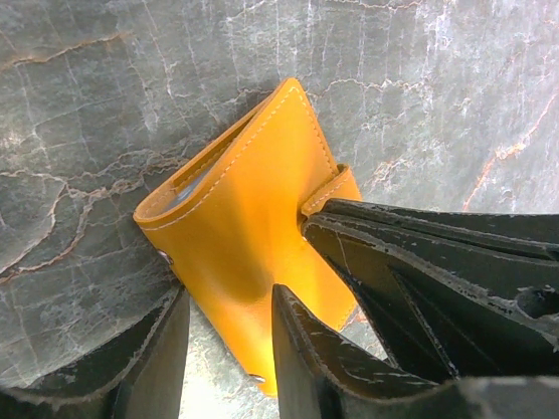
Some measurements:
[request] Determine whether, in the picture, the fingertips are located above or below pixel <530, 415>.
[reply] above
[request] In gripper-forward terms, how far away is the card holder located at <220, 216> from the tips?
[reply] 0.3 inches
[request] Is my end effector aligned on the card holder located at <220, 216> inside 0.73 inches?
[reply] no
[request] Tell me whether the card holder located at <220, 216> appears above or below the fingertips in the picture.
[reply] above
